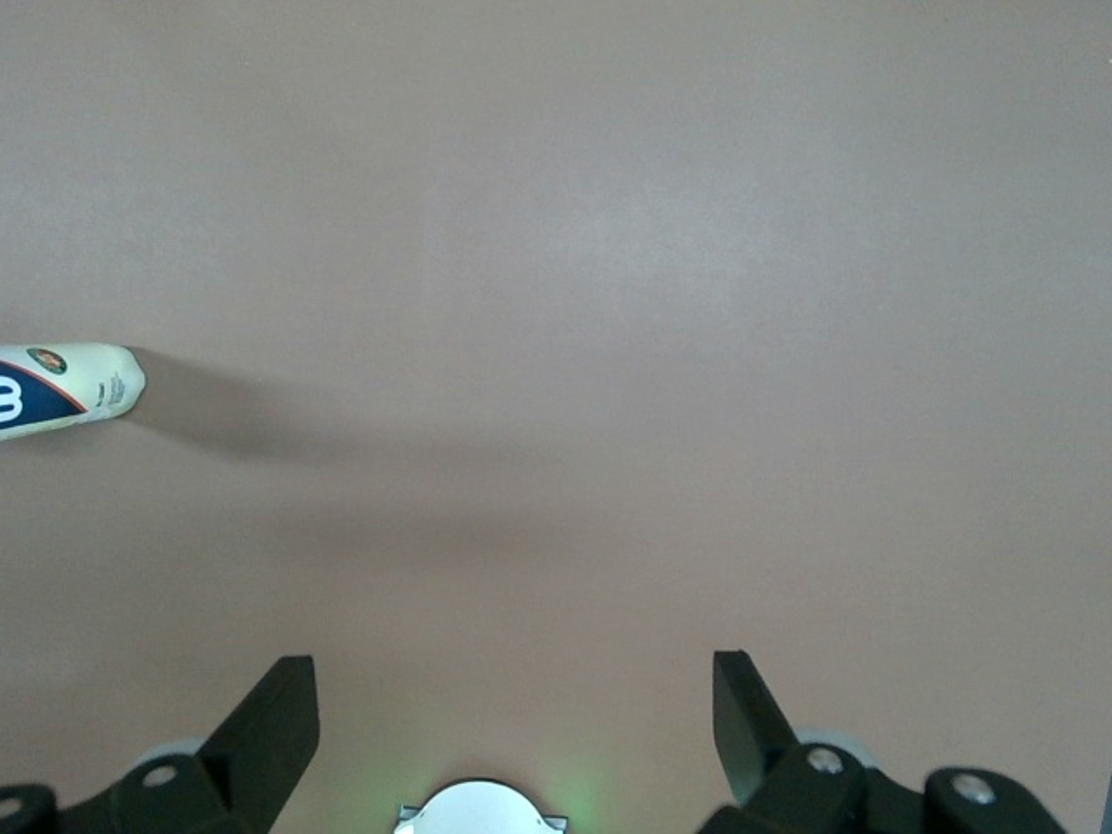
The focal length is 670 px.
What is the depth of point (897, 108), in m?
0.623
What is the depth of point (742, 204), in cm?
63.5
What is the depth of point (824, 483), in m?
0.673
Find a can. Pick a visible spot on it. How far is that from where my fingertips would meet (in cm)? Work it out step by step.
Where the fingertips would meet: pixel (515, 664), depth ~ 16.4 cm
Can: pixel (61, 391), depth ~ 54.2 cm
Forward = object depth - fingertip depth = 54.2 - 16.4 = 37.8 cm
Right of the fingertips ~ -39.5 cm
Down from the fingertips ~ -8.3 cm
Distance = sqrt(forward**2 + right**2 + down**2) = sqrt(37.8**2 + (-39.5)**2 + (-8.3)**2) = 55.3 cm
